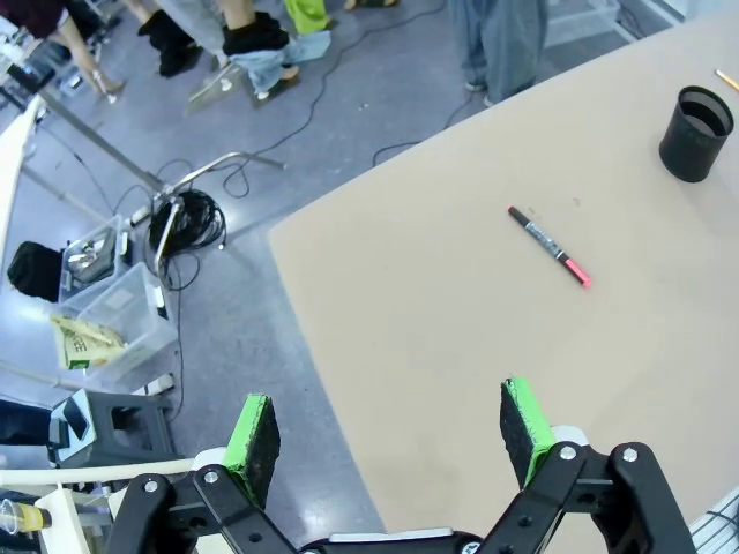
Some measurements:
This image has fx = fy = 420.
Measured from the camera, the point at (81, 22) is 2.93 meters away.
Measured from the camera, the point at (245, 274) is 1.68 meters away.
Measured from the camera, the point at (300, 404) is 1.43 meters away.
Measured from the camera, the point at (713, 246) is 0.39 meters away.
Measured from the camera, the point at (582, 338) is 0.41 meters away.
